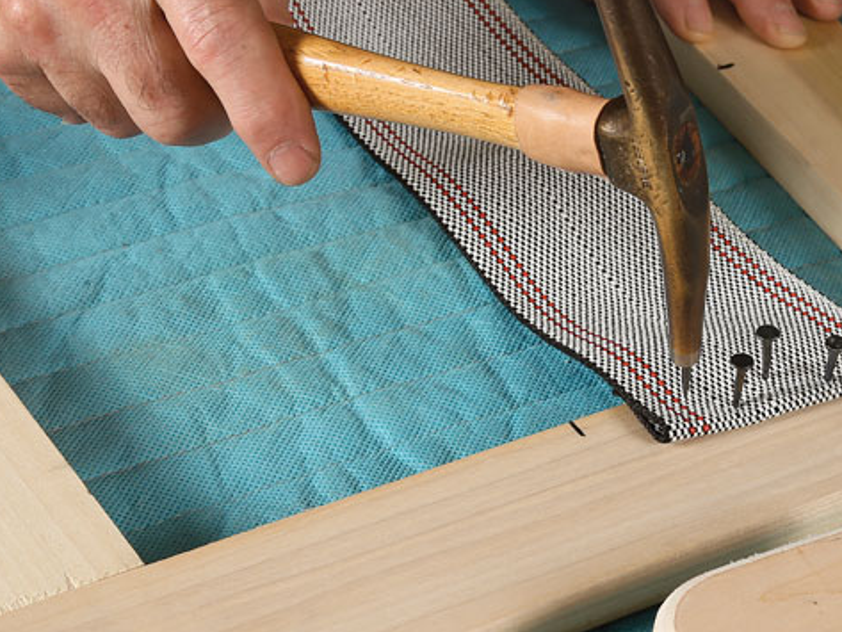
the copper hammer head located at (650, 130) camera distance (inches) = 26
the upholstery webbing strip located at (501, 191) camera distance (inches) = 33
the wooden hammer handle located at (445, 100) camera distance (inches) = 28
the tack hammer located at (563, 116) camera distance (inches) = 27
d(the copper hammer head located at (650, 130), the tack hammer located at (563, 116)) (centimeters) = 4
